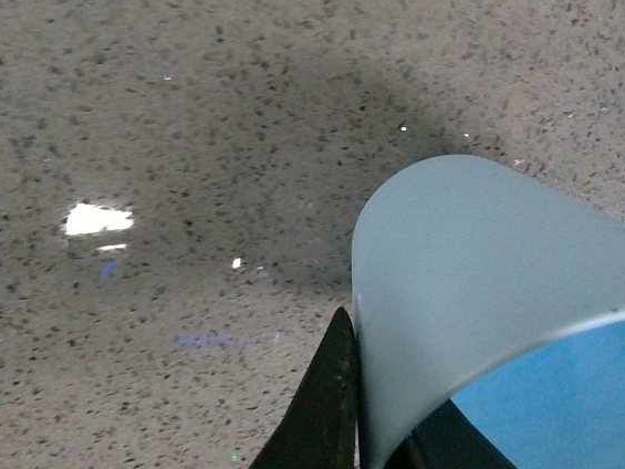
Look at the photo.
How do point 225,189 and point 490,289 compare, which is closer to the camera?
point 490,289
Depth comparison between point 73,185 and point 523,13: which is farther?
point 523,13
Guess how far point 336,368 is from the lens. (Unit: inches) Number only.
3.0
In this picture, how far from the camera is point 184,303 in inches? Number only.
5.9
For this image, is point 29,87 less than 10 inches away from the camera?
Yes.
